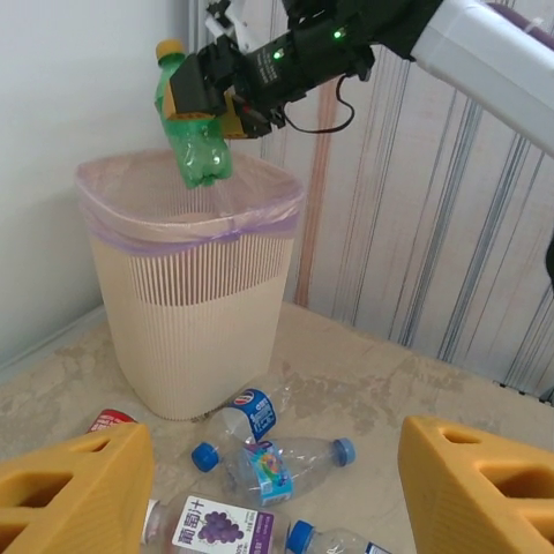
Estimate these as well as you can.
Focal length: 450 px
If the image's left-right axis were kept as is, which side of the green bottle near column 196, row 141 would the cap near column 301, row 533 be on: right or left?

right

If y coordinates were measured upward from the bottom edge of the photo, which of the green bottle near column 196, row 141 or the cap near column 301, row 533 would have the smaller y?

the cap

